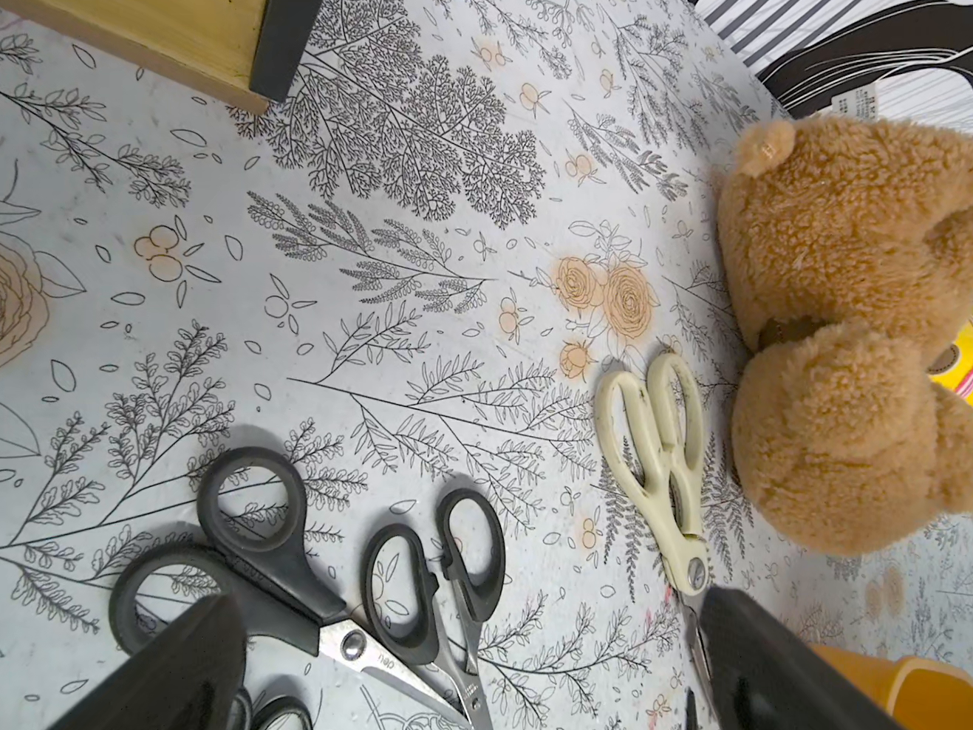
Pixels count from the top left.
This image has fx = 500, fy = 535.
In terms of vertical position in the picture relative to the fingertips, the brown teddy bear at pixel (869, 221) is further up.
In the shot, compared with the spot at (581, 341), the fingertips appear lower.
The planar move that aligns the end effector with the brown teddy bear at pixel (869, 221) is 0.218 m right and 0.016 m up.
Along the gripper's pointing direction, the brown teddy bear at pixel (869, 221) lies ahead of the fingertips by 0.200 m.
